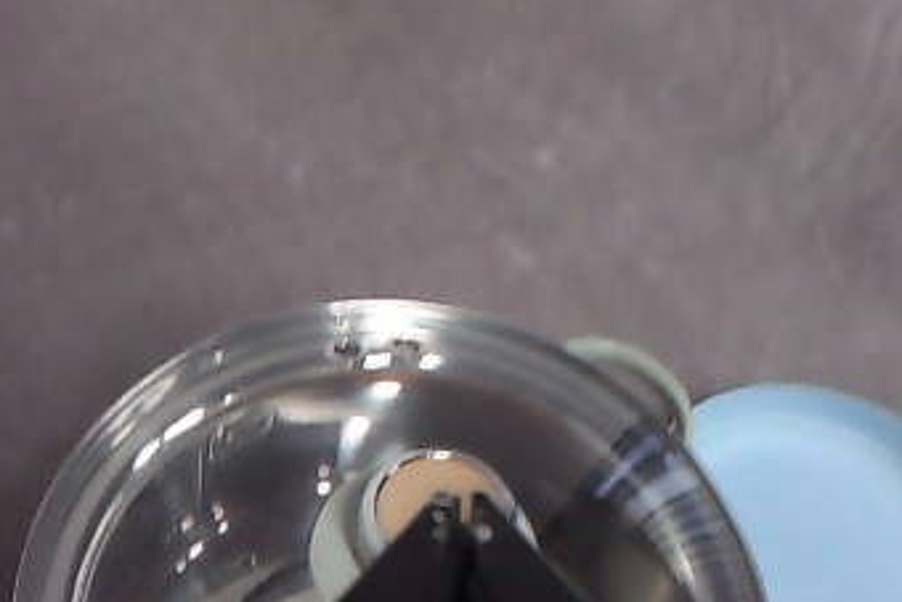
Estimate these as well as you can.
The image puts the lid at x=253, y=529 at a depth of 459 mm.
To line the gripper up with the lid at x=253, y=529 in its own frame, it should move 79 mm left and 175 mm down.
